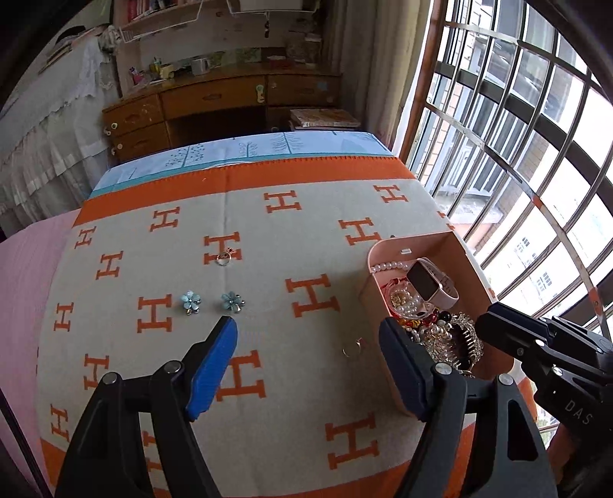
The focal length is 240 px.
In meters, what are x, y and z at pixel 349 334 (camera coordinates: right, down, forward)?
(0.043, 0.072, 0.216)

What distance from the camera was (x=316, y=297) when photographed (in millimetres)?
238

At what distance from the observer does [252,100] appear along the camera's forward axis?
86.7 cm

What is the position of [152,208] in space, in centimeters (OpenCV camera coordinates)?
(-23.8, -8.0, 30.6)

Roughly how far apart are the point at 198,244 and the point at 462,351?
0.32 meters

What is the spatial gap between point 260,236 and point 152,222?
0.17 metres

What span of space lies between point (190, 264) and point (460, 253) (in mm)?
314

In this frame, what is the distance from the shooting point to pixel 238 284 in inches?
9.51

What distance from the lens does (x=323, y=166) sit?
38.3 cm

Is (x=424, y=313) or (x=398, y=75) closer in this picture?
(x=424, y=313)

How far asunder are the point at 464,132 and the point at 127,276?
0.91 meters

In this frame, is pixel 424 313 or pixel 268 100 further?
pixel 268 100

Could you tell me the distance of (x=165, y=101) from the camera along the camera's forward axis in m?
0.75

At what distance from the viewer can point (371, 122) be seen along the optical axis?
0.69 metres

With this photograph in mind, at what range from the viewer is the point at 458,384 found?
6.0 centimetres

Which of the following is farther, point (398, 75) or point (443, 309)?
point (398, 75)

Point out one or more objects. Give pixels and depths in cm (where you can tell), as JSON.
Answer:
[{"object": "pink cloth", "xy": [23, 276]}, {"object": "ring", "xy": [224, 258]}, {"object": "beige blanket", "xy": [267, 238], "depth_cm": 28.1}, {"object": "wooden desk", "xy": [215, 100], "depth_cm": 82.4}]

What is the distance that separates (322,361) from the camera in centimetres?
19.9
